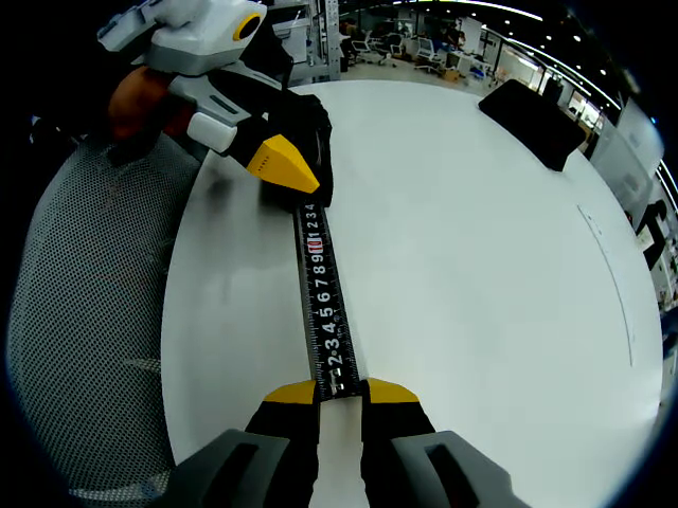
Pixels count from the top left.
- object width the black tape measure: 2.3 cm
